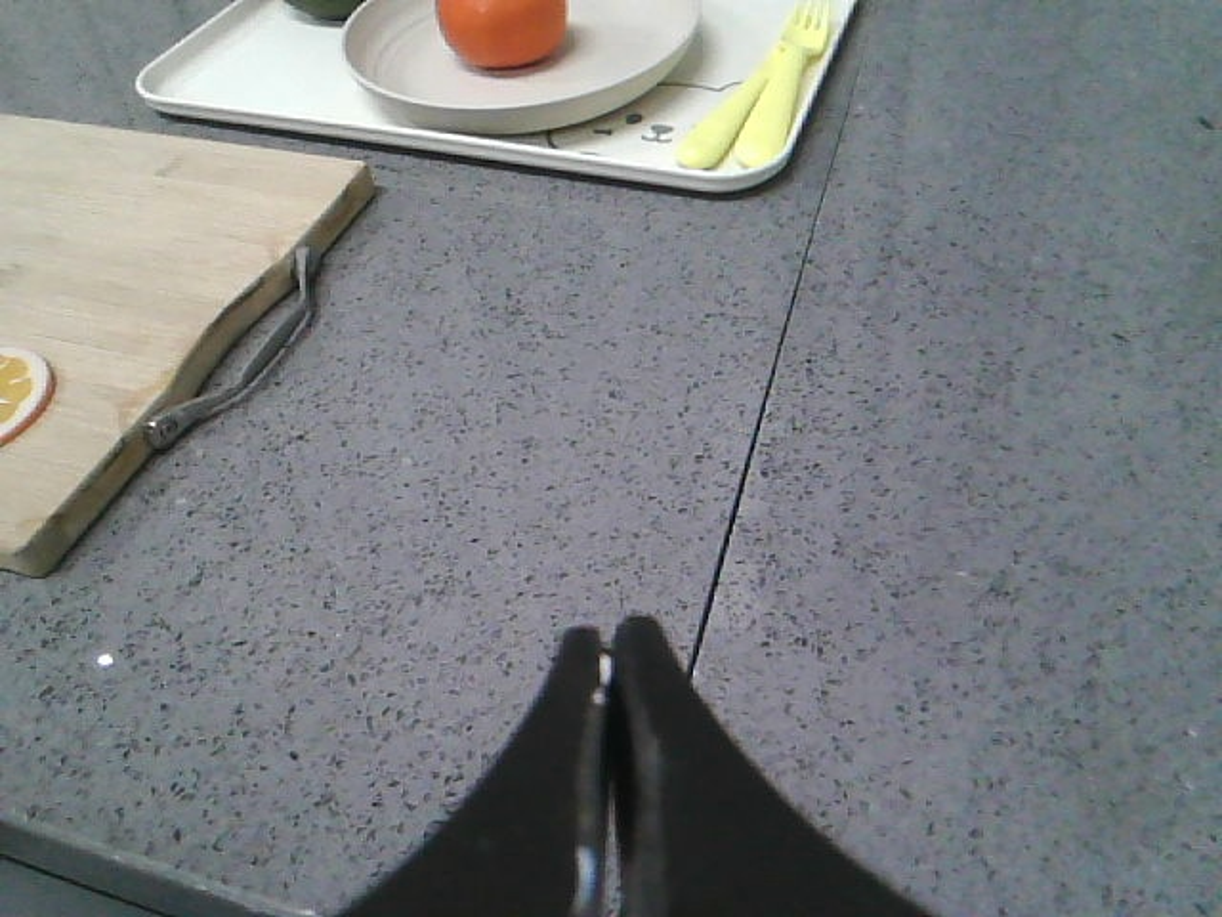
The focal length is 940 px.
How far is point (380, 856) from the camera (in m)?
0.252
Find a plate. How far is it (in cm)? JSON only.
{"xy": [621, 46], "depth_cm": 55.6}
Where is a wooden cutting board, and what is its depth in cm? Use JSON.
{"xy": [146, 243], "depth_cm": 42.5}
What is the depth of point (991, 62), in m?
0.520
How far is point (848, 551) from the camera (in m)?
0.308
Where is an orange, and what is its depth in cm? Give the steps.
Pixel: (489, 33)
Edge pixels: (443, 34), (564, 34)
Span in pixels = 564 - 443 = 121 px
Actual span ≈ 6.6 cm
Distance = focal length · actual span / span in pixels = 940 · 6.6 / 121 = 51.3 cm
